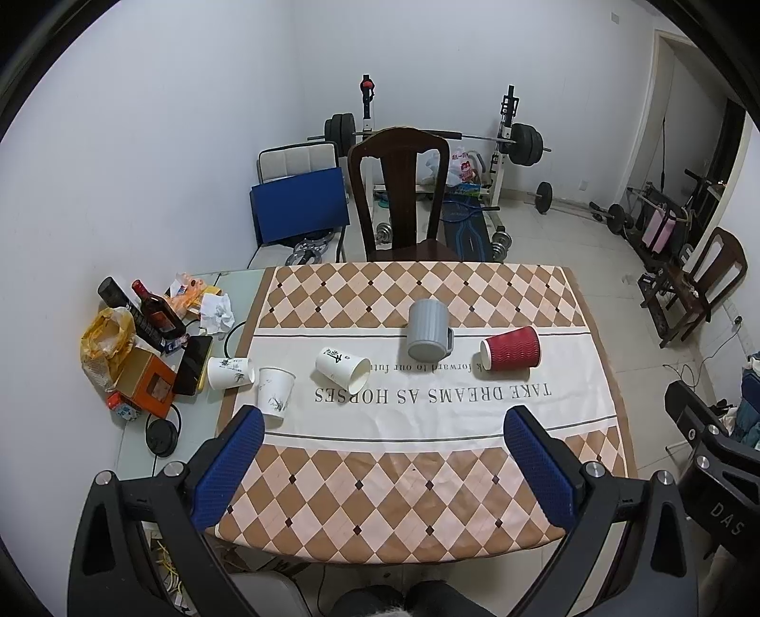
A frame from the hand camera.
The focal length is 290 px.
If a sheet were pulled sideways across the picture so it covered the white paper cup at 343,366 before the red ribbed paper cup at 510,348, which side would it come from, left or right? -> Left
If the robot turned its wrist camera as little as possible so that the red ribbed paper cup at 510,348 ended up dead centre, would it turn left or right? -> Right
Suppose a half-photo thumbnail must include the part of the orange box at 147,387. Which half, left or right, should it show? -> Left
